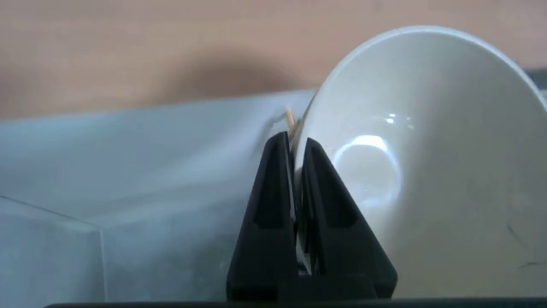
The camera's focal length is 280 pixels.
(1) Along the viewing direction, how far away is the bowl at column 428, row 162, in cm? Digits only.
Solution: 16.7
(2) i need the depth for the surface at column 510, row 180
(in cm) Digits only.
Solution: 14.3
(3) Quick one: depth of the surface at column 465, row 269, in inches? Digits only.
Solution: 5.6
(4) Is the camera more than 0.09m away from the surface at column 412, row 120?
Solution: yes
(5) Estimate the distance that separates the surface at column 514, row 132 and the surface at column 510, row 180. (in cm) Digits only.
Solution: 2.4
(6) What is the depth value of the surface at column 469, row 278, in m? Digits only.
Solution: 0.139
